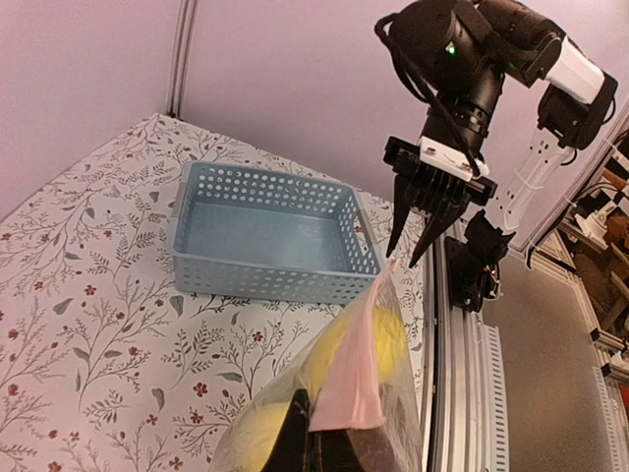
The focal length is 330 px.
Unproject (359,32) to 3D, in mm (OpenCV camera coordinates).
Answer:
(99, -411, 610)

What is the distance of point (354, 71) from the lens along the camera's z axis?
66.3 cm

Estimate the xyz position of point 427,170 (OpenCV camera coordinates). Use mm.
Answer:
(74, -38, 203)

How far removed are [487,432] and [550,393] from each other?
0.203 meters

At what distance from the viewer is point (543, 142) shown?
42.6cm

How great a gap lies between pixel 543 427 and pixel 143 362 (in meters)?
0.622

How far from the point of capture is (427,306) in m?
0.551

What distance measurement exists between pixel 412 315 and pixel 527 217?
1.588 feet

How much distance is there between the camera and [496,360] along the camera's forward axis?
0.496m

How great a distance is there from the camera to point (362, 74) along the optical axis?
0.662 meters

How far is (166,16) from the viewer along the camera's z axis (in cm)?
59.6

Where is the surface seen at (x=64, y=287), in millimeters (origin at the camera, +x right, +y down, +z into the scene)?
(-333, 76, 364)

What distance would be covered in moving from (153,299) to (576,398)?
2.577 feet

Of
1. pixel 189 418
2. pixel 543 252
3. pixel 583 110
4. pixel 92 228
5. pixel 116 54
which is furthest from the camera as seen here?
pixel 543 252

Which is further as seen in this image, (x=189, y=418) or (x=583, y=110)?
(x=583, y=110)

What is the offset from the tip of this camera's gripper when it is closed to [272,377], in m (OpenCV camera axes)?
(-0.048, 0.127, 0.291)

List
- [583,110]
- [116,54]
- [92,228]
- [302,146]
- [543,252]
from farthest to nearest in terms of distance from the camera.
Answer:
[543,252]
[302,146]
[116,54]
[92,228]
[583,110]

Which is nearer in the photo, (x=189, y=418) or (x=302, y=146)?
(x=189, y=418)

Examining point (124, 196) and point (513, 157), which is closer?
point (124, 196)

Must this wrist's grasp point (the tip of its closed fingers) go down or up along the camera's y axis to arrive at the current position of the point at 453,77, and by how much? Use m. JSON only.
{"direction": "up", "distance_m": 0.174}

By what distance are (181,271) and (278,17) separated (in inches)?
22.49

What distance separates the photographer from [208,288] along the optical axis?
16.77 inches

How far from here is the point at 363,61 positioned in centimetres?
64.6

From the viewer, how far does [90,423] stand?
0.870 feet

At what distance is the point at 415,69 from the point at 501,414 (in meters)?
0.504

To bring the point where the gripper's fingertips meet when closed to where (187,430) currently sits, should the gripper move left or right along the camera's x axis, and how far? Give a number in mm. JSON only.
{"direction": "left", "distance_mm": 135}

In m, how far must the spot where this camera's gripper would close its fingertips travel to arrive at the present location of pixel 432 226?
0.216
